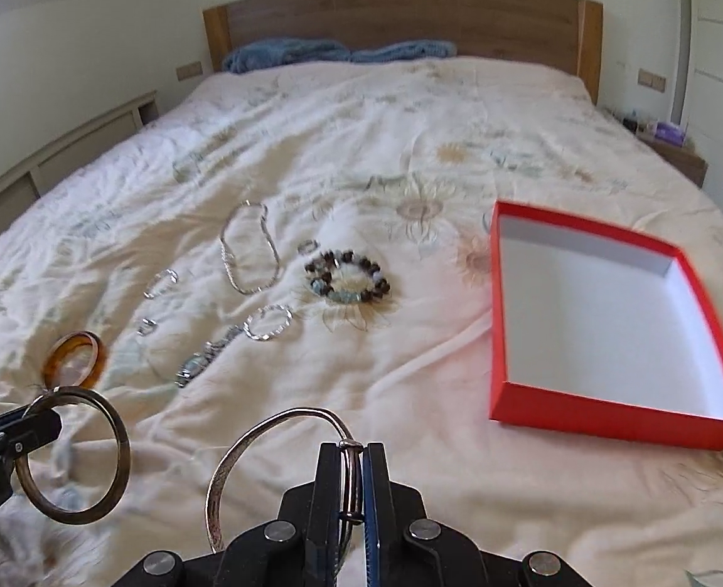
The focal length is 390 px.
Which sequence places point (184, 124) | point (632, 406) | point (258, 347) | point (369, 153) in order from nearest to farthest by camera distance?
1. point (632, 406)
2. point (258, 347)
3. point (369, 153)
4. point (184, 124)

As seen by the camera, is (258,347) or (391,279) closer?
(258,347)

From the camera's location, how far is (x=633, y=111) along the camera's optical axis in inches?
56.28

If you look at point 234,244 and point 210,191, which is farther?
point 210,191

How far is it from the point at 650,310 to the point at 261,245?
0.381 metres

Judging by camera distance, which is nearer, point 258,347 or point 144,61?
point 258,347

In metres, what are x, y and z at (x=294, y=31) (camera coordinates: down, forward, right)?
(-1.260, 1.507, -0.295)

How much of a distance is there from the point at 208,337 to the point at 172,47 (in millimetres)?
2174

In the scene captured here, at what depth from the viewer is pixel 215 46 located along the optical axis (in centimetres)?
158.8

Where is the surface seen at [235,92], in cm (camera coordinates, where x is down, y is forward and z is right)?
(-77.5, 126.6, -45.9)

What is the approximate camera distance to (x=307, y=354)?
0.270 m

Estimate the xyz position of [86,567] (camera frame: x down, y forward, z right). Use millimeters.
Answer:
(138, 127, -148)

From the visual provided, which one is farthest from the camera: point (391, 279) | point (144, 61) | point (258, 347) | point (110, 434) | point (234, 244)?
point (144, 61)

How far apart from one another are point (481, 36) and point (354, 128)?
1233 millimetres

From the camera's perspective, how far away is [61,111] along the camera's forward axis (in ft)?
4.050

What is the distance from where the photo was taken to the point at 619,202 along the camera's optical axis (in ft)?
1.377

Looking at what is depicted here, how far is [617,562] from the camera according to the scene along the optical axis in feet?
0.430

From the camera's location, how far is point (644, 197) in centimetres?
44.9

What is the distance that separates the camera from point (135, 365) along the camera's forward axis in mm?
265

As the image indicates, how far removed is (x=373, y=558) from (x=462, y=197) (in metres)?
0.412

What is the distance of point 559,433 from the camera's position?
20.1 centimetres

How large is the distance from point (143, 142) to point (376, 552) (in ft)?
4.131
